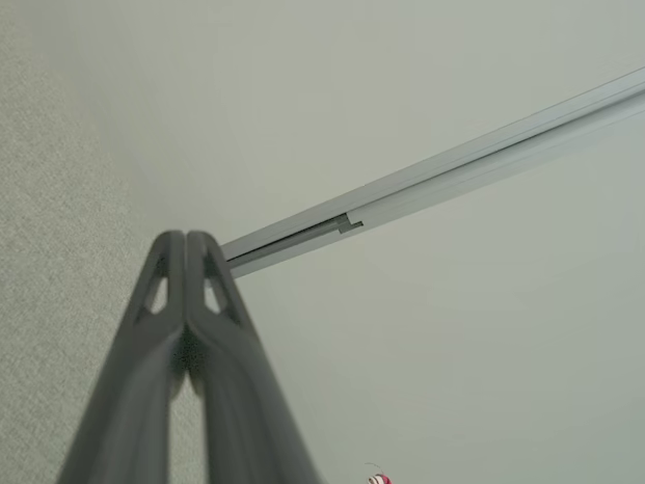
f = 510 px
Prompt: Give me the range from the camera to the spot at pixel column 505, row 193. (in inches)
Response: 30.4

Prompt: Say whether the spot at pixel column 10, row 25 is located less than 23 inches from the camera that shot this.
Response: yes

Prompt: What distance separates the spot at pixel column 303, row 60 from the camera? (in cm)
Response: 66.3

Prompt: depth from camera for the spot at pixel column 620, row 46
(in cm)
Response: 68.8

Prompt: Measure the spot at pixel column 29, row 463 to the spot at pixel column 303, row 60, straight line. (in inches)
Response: 22.9

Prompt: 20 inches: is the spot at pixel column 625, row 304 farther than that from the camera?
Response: yes

